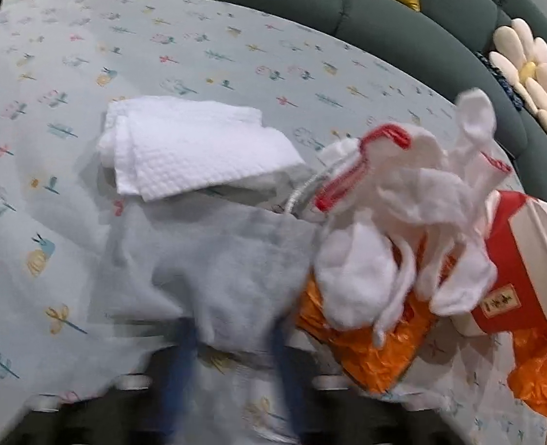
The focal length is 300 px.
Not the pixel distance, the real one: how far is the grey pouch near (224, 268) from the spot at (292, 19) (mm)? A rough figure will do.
667 millimeters
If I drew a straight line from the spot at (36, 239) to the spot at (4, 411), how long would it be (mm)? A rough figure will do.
86 millimeters
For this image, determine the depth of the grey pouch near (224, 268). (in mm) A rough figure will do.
122 millimeters
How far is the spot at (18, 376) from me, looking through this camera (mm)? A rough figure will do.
80 millimeters
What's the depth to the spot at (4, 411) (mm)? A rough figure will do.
69 millimeters
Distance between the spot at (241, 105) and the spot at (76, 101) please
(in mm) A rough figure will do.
113 millimeters
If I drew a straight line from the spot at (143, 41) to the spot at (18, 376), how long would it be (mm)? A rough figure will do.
255 millimeters
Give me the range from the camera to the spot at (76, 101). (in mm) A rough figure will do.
156 millimeters
